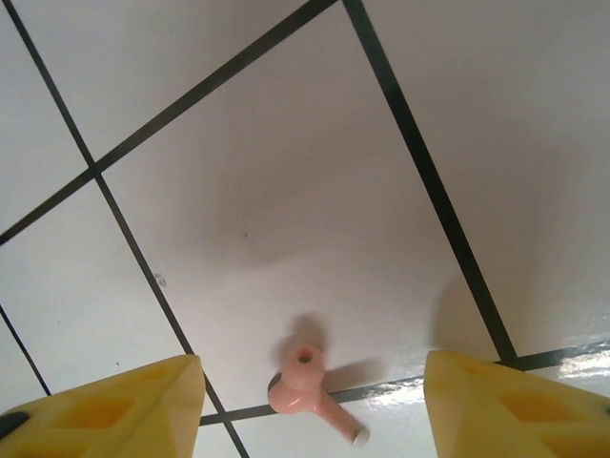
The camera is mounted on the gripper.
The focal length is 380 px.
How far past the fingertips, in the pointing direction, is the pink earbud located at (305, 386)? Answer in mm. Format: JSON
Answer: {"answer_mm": 8}
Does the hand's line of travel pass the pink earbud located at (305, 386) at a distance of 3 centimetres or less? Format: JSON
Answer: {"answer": true}
